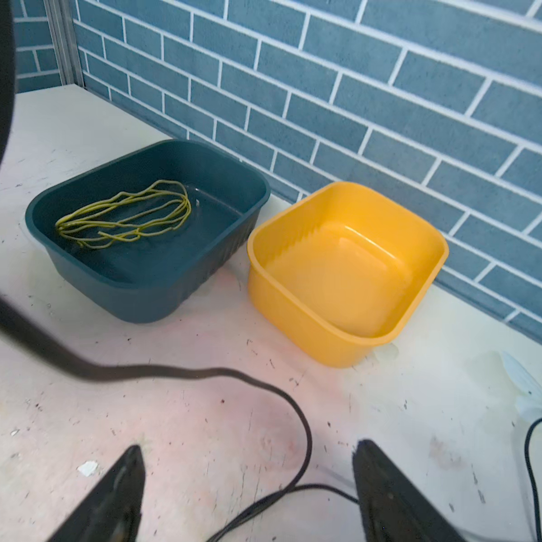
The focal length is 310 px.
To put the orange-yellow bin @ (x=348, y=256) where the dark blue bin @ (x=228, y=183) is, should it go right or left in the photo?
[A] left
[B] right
A
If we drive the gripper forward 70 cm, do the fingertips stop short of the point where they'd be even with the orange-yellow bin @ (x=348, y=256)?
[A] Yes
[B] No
B
